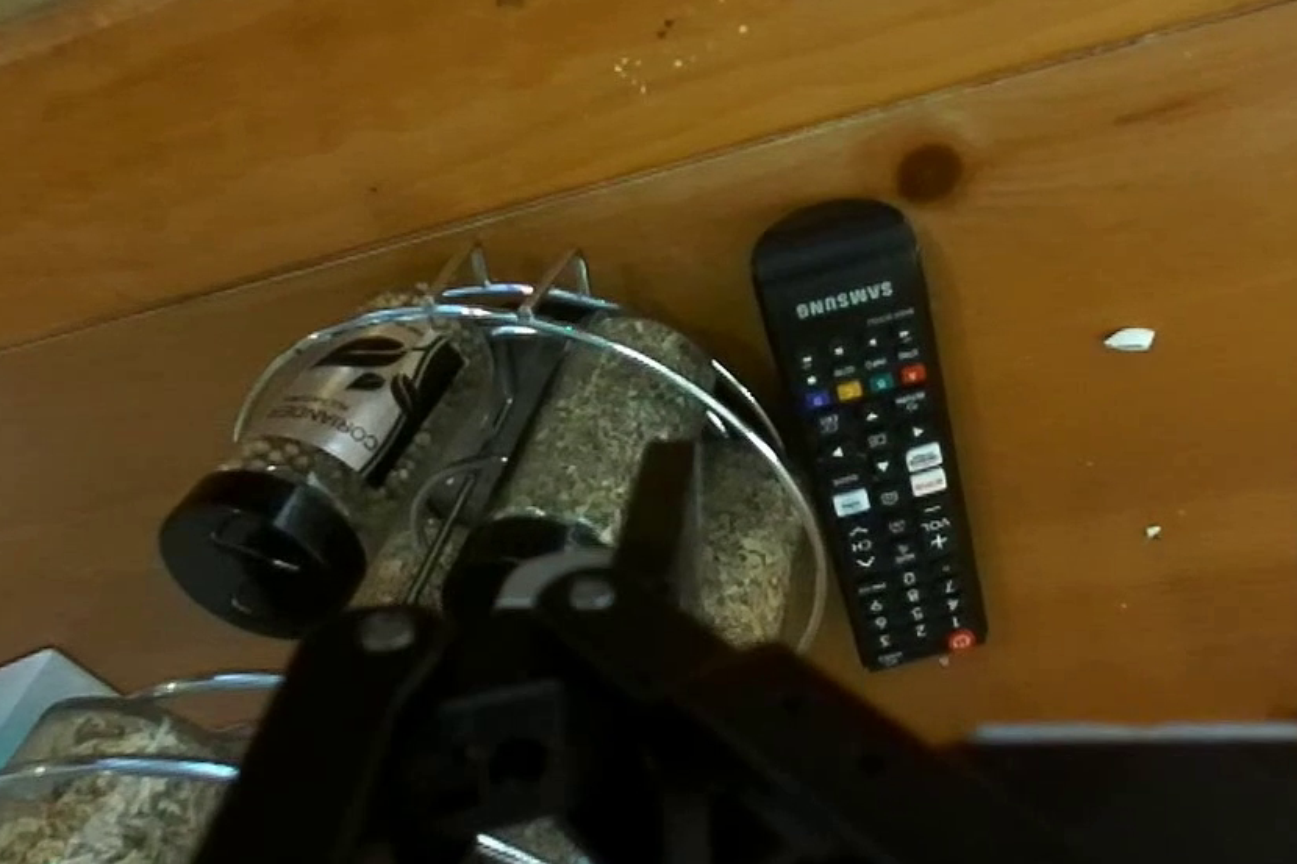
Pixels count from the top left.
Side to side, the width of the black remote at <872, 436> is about 4.2 centimetres.
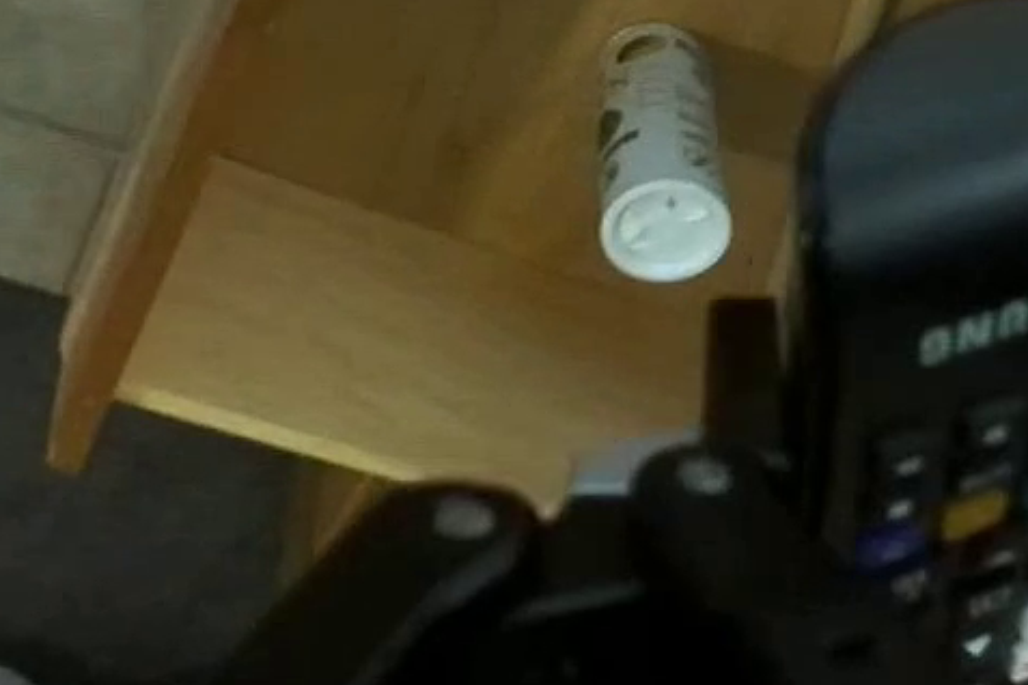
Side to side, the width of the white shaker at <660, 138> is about 4.0 centimetres.
